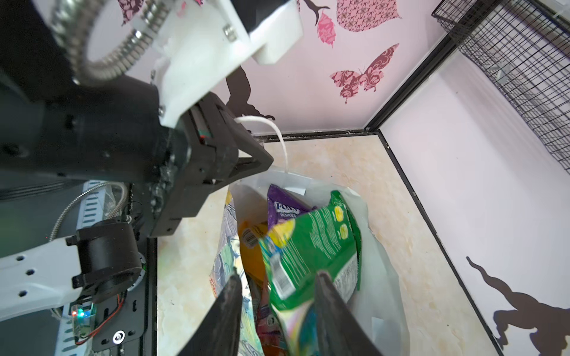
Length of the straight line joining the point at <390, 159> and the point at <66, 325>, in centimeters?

84.4 cm.

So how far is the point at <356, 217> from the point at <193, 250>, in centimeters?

32.8 cm.

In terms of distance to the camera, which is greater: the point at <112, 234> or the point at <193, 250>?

The point at <193, 250>.

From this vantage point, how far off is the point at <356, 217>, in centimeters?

25.6 cm.

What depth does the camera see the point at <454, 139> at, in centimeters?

54.6 cm.

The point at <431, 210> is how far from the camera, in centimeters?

61.1 cm.

